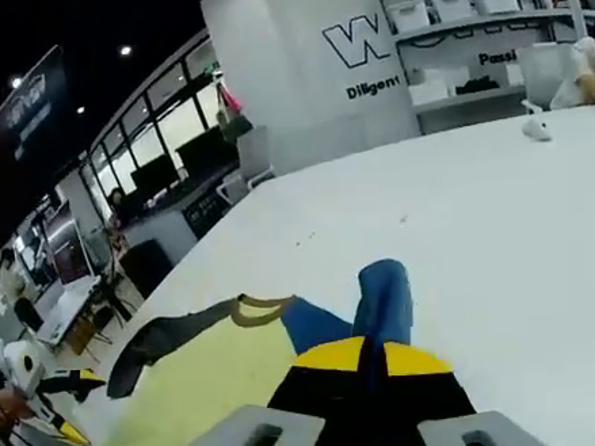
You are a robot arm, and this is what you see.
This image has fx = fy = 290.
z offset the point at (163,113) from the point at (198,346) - 11 feet
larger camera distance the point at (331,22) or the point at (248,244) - the point at (331,22)
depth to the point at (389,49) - 7 feet
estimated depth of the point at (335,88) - 8 feet
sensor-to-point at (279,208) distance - 3 feet
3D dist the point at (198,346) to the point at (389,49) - 9 feet
